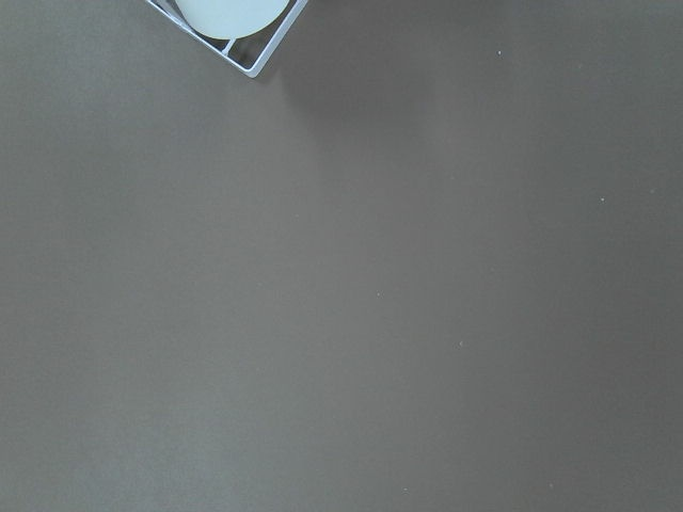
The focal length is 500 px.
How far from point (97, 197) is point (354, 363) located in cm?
24.5

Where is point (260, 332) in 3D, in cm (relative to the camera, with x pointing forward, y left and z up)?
(39.4, 6.4, -5.8)

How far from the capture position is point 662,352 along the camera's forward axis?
372mm

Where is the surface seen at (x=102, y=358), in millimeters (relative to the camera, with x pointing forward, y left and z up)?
(404, 195, -82)

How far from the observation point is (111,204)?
0.398 m

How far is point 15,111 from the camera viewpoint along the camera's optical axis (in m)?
0.401

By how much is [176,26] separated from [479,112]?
244 mm

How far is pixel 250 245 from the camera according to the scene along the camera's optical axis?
0.391 metres

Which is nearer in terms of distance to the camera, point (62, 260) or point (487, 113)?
point (487, 113)

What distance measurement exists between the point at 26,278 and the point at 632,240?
18.82 inches

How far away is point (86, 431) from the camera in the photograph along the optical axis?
16.06 inches

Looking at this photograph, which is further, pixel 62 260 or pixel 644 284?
pixel 62 260

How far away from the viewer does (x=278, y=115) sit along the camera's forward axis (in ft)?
1.264

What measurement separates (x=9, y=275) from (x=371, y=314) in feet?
0.982

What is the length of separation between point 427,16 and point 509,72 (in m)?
0.075

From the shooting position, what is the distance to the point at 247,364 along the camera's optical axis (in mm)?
396

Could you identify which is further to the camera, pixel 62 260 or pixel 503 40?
pixel 62 260

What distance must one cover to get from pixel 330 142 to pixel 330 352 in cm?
16.4

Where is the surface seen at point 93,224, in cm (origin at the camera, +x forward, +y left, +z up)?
(40.0, 20.0, 2.8)

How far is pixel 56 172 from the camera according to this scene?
1.314 ft

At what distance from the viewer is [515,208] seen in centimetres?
37.5
